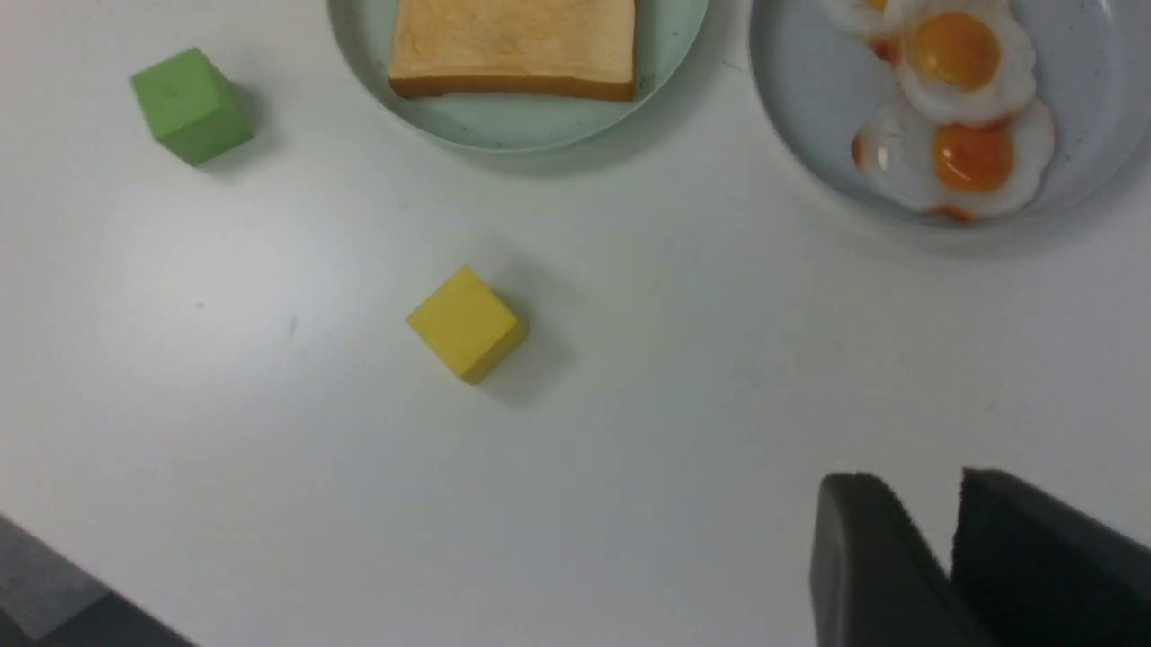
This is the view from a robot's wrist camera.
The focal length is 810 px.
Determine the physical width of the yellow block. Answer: 4.2 centimetres
